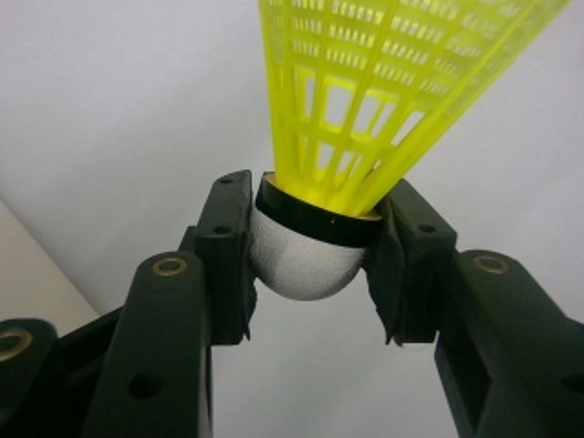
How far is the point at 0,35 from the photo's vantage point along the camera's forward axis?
0.694ft

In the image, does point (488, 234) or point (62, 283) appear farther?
point (488, 234)

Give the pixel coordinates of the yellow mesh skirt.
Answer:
[389,83]

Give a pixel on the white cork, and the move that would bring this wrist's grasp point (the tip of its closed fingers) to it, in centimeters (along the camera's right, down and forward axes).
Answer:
[307,269], offset (0.2, 1.6, -1.5)

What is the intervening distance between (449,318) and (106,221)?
17.8cm

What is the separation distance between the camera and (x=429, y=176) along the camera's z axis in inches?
8.38

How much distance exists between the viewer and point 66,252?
199 mm

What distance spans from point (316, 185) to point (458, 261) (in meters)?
0.033

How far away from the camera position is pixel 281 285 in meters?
0.096

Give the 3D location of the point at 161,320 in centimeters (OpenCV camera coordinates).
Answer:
(-2.1, 1.6, 6.3)

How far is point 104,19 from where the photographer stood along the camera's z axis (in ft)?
0.706

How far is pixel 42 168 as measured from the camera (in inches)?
8.03

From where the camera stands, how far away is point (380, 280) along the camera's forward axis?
0.093m

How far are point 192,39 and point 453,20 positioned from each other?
0.604 ft

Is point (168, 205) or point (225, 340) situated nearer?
point (225, 340)

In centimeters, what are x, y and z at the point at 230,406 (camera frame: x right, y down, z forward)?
(-3.0, 9.3, 19.5)

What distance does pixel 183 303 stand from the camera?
6.7cm

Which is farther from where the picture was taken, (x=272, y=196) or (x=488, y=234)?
(x=488, y=234)

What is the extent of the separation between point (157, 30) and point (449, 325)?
21.4cm
